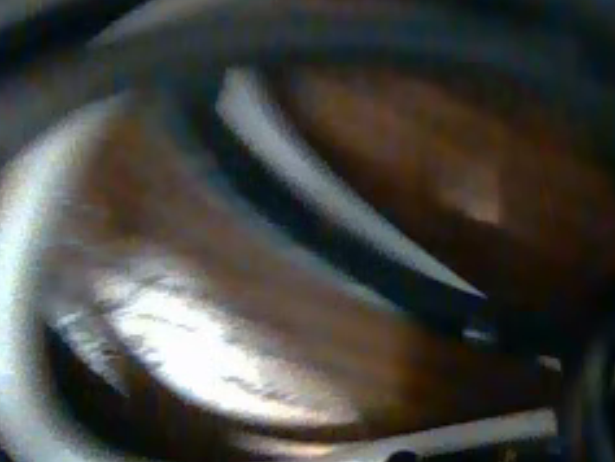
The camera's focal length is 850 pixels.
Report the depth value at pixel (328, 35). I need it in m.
0.075 m.
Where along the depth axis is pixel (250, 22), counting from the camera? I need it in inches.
2.9 in.
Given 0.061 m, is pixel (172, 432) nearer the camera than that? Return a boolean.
False
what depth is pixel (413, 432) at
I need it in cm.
10.0 cm.
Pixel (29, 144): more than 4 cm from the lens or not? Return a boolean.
True
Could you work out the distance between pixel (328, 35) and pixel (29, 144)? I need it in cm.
2.8 cm.
